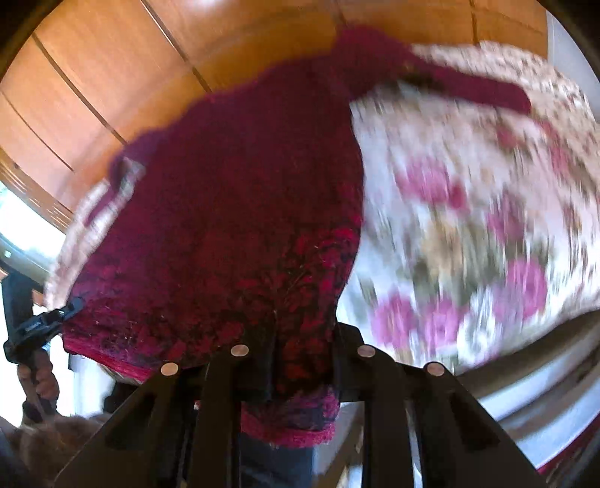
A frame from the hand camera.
pixel of the floral bedspread = (468, 187)
point (230, 235) z-depth = 196 millimeters
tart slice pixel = No tart slice in view
straight-line distance point (293, 376) to point (467, 179) = 219 millimeters
